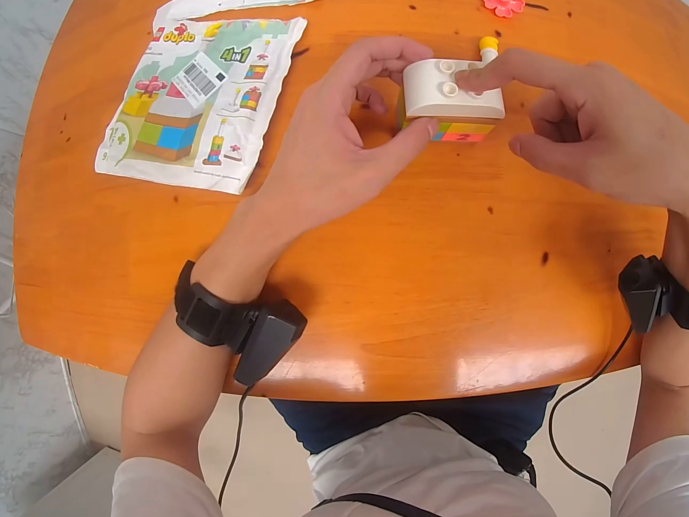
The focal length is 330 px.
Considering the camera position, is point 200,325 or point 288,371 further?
point 288,371

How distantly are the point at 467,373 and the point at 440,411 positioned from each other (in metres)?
0.203

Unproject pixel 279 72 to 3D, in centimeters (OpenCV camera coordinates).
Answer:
(-5.9, -15.5, 24.1)

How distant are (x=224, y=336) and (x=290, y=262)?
76 millimetres

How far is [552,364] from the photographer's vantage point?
0.785ft

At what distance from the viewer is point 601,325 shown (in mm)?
233

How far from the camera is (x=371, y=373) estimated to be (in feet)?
0.827

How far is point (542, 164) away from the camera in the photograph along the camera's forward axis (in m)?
0.148

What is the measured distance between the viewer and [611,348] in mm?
232

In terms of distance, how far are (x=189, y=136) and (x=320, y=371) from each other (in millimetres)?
221

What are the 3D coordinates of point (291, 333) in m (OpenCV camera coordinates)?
(-0.036, 0.050, 0.217)

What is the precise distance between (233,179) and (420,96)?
6.01 inches

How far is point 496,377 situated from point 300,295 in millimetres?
177

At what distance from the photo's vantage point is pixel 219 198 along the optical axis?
259mm

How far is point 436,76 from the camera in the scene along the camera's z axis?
0.164 m

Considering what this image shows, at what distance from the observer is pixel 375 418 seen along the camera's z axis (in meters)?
0.414

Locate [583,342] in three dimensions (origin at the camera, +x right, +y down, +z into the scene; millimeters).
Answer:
(217, 78, 235)

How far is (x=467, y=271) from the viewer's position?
24.4 cm

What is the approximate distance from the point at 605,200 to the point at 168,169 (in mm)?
387

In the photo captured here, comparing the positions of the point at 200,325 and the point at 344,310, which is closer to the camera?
the point at 200,325

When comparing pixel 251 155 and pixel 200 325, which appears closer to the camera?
pixel 200 325
